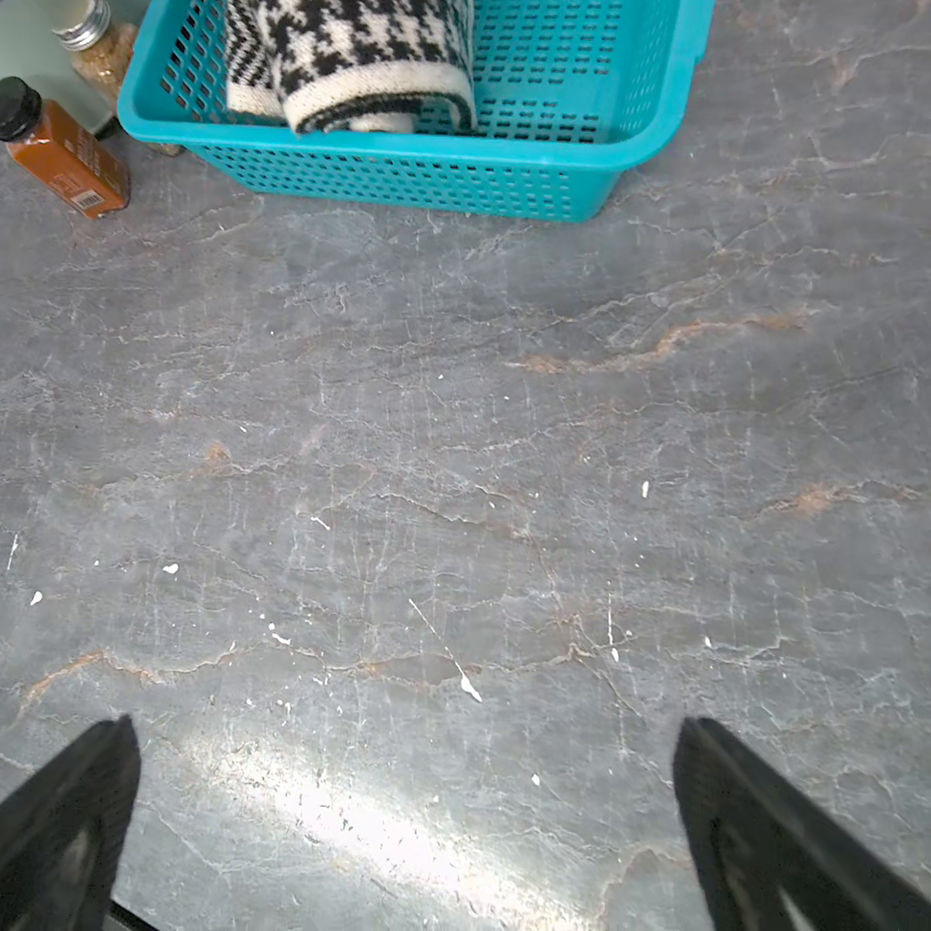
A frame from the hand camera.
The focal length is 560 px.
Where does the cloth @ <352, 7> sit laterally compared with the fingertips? Left: 3.4 cm
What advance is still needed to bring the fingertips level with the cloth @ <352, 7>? 31.3 cm
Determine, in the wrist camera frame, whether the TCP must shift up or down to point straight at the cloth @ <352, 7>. Up
